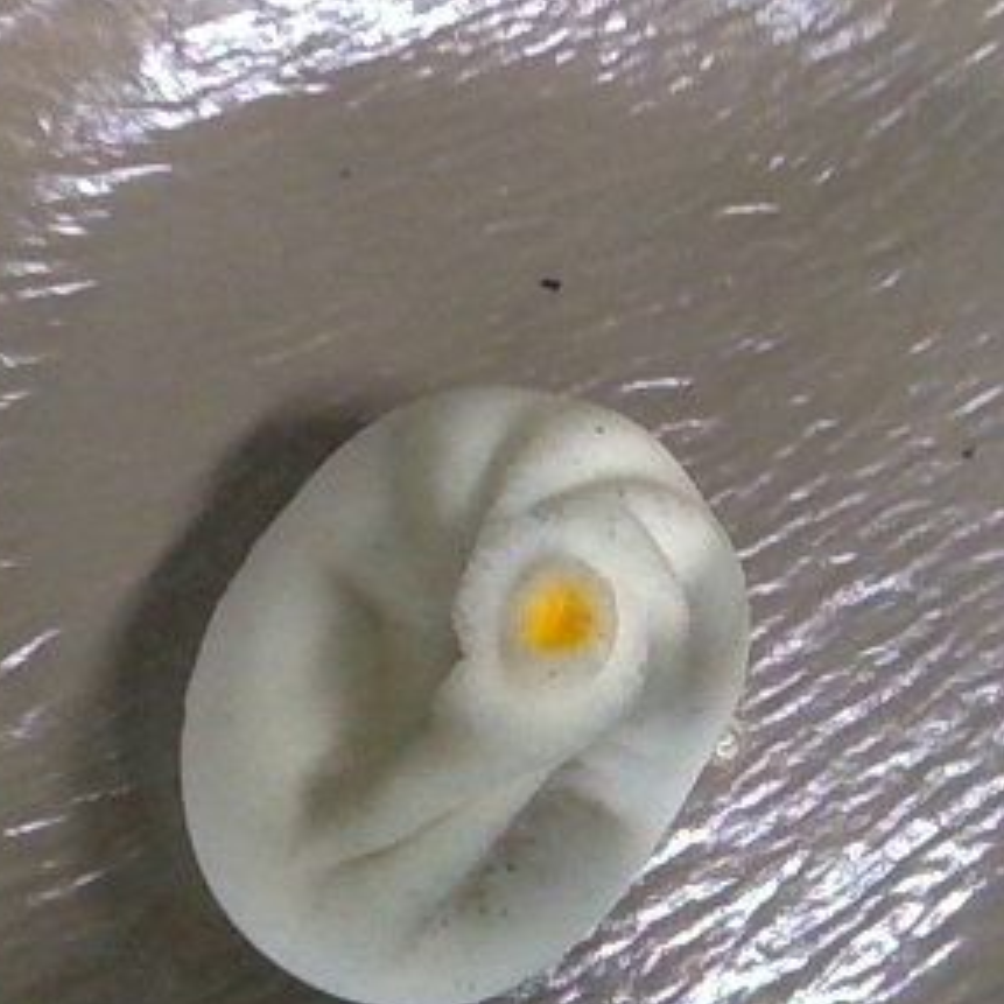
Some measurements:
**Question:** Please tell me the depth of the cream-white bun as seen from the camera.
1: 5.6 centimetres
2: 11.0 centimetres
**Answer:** 2: 11.0 centimetres

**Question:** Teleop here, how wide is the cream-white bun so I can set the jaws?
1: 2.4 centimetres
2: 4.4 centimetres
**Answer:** 2: 4.4 centimetres

